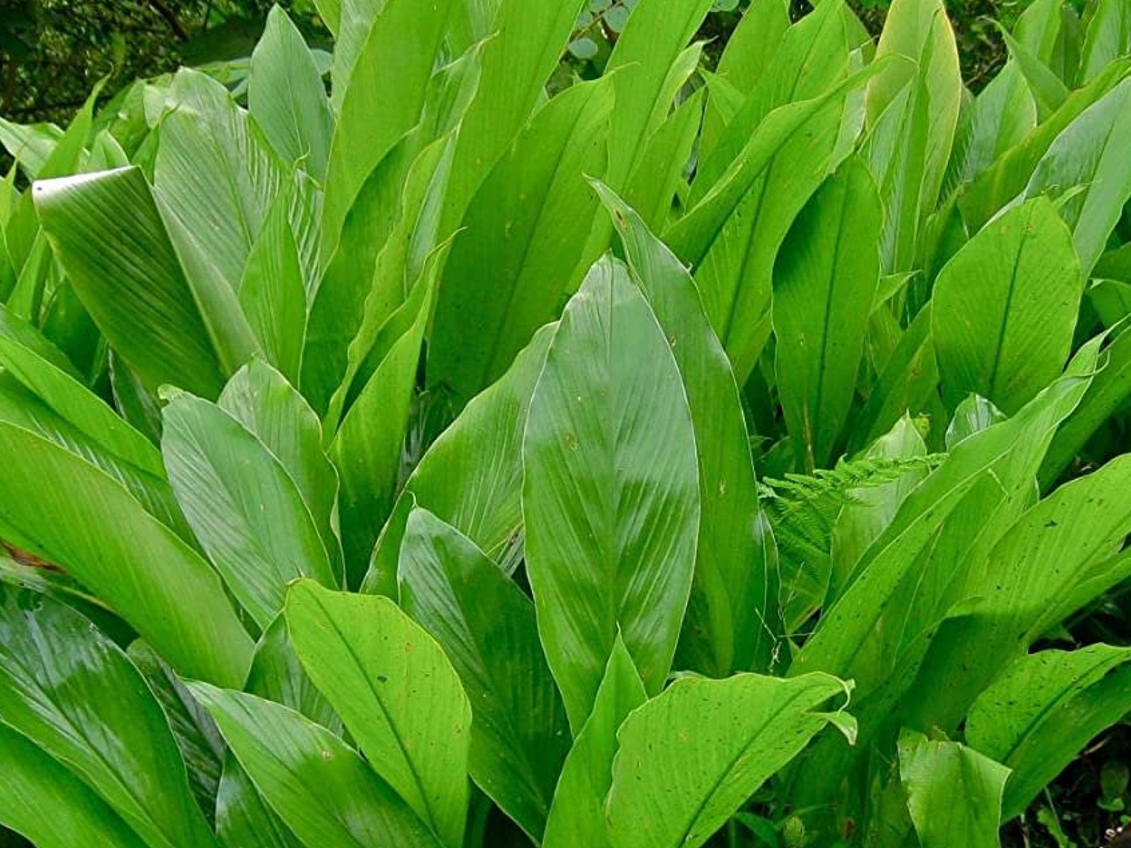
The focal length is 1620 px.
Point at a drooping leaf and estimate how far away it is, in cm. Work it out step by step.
Position in the image: (611, 491)
Edges: (579, 720), (611, 258)
Size in pixels = sqrt((611 - 579)^2 + (720 - 258)^2) = 463 px
Actual size ≈ 38.4 cm
Depth = focal length * actual size / size in pixels = 1620 * 38.4 / 463 = 134.4 cm
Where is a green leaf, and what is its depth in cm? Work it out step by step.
Position in the image: (715, 456)
Edges: (599, 183), (747, 665)
Size in pixels = sqrt((747 - 599)^2 + (665 - 183)^2) = 504 px
Actual size ≈ 46.7 cm
Depth = focal length * actual size / size in pixels = 1620 * 46.7 / 504 = 150.1 cm
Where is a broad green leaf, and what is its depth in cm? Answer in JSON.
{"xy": [42, 515], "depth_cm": 132.6}
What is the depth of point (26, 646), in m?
1.367
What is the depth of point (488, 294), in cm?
173.4
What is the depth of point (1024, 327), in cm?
188.1
